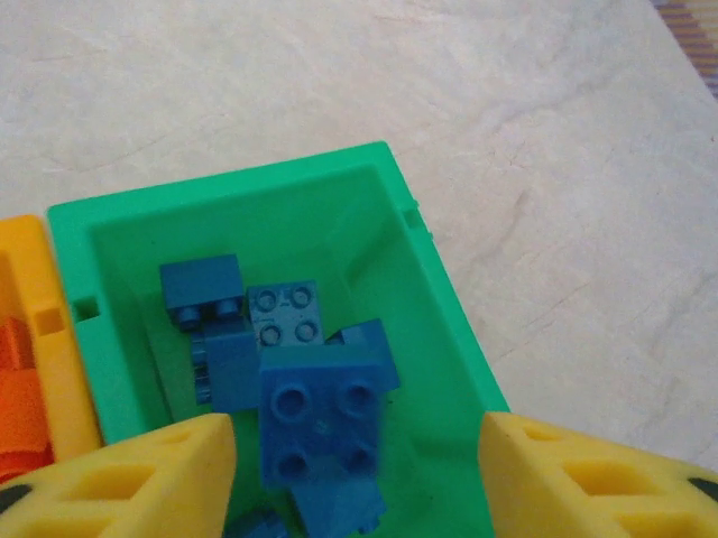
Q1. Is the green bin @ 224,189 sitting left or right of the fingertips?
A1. Left

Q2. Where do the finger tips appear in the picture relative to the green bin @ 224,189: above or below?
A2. Below

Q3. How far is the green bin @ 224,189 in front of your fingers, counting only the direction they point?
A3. 0.079 m

